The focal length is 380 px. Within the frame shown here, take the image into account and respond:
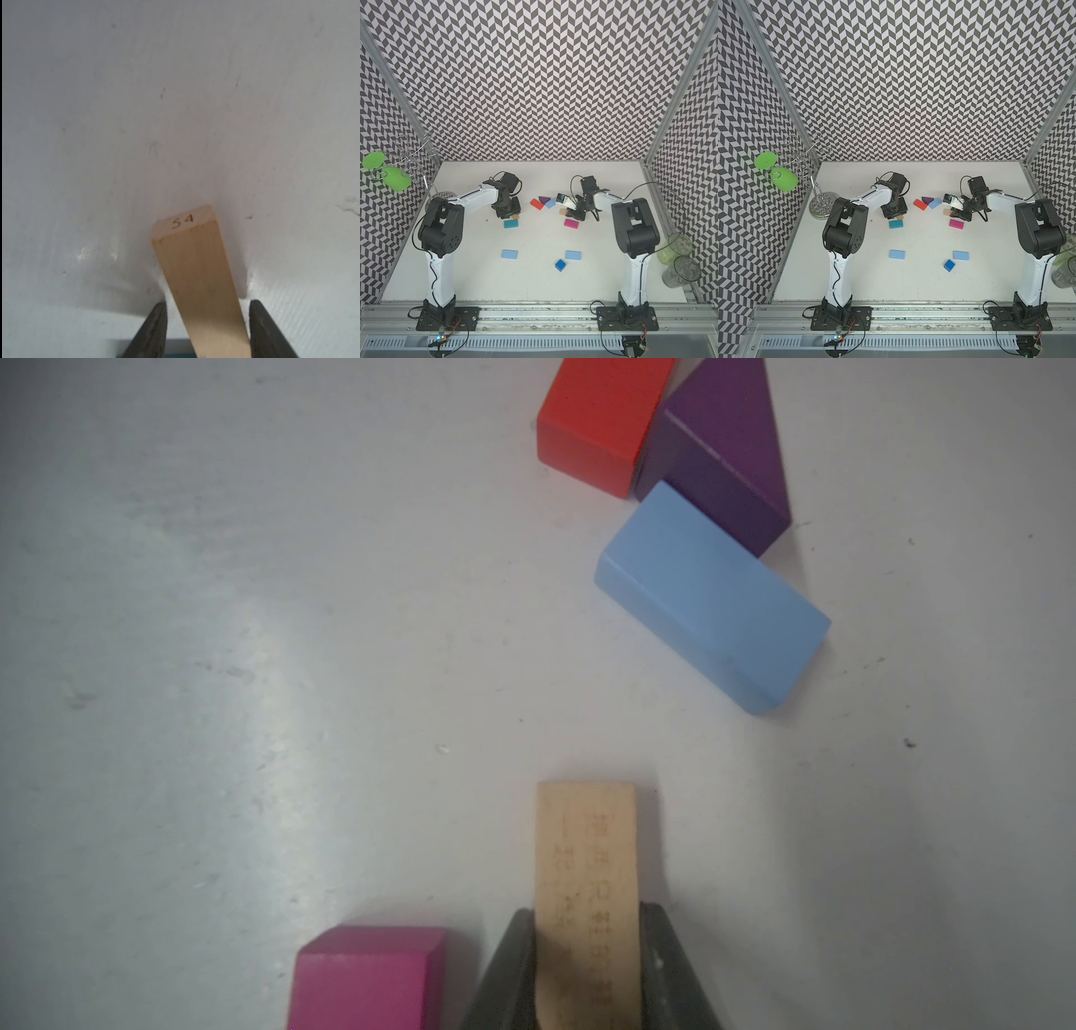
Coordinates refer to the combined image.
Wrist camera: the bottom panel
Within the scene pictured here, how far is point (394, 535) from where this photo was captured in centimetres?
11.0

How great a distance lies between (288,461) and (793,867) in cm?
18.0

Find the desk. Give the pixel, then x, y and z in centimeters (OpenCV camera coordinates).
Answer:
(274, 717), at (-7.1, 0.4, 9.9)

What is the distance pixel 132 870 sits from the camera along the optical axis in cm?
9.0

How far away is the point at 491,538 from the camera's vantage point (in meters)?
0.113

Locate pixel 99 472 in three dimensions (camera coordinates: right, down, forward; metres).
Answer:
(-0.122, -0.058, 0.103)

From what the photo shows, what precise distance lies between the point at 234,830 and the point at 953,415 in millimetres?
263

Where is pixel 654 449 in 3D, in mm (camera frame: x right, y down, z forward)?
(29, -61, 98)

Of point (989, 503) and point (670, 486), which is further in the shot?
point (989, 503)

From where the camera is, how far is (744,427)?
9.2 cm

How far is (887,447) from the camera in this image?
0.132m

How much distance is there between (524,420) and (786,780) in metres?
0.128

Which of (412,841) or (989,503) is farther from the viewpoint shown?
(989,503)

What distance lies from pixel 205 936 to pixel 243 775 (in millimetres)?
35

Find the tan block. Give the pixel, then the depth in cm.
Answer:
[584, 853], 8.2 cm

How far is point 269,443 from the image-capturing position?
11.0 cm

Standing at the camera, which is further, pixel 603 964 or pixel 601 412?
pixel 601 412

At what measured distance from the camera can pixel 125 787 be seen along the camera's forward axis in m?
0.093

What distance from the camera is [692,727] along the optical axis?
10.7 centimetres
